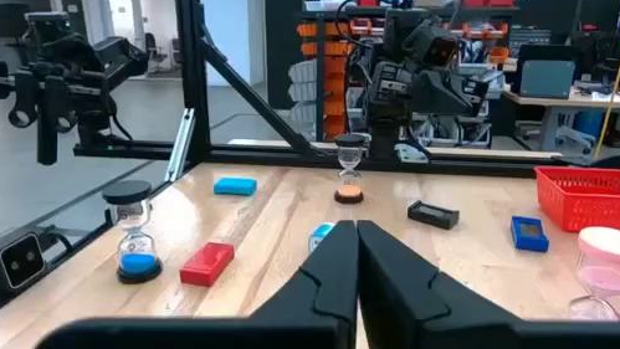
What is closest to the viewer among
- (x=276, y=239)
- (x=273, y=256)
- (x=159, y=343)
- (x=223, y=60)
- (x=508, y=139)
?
(x=159, y=343)

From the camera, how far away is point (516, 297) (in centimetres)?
39.5

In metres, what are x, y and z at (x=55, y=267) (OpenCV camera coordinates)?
(-0.277, 0.101, 0.441)

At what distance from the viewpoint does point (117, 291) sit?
0.404 metres

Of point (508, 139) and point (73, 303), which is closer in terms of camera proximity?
point (73, 303)

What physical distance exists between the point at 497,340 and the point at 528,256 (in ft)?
1.619

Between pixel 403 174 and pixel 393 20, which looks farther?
pixel 403 174

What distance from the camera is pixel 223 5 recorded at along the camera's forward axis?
4372 mm

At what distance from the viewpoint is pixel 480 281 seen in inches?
16.53

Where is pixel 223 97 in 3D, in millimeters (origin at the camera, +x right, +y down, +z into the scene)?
(-921, -817, 4272)

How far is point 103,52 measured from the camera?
83.0 centimetres

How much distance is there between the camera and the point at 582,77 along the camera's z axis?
7.696 feet

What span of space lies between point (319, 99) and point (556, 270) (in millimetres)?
2323

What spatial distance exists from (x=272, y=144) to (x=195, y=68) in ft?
0.736

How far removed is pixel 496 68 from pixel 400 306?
2.369 m

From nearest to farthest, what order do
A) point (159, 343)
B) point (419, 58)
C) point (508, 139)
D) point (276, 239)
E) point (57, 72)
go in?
point (159, 343) < point (276, 239) < point (419, 58) < point (57, 72) < point (508, 139)

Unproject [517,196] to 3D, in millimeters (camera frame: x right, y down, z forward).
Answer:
(329, 35, 633)

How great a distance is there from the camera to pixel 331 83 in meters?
2.632

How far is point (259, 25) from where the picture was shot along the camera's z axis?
442.1 cm

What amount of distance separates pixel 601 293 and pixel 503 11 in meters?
2.054

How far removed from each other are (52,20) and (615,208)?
870 millimetres

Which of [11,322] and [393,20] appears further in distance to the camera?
[393,20]

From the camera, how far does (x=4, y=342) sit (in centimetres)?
33.7
